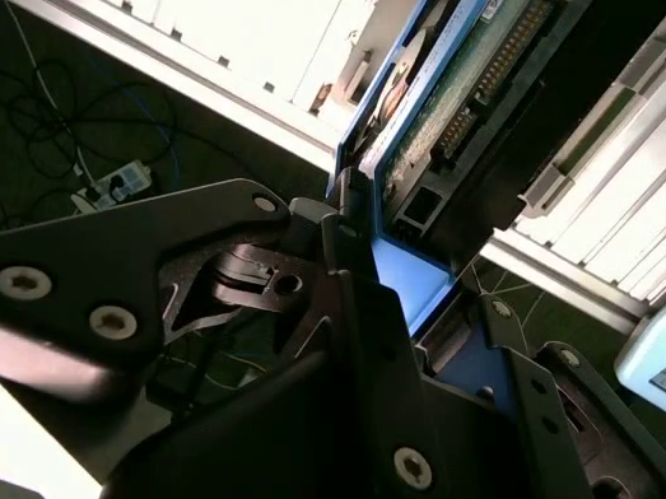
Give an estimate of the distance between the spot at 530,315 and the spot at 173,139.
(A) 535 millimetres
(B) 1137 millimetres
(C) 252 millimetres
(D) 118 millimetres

B

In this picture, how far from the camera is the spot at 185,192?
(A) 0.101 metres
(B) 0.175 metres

A

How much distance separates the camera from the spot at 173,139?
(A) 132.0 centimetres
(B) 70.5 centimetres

A

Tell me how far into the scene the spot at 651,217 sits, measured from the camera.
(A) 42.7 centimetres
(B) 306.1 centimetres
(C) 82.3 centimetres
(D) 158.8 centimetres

A

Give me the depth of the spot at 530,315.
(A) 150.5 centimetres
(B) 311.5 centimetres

A

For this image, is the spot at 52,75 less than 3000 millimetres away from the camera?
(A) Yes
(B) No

A

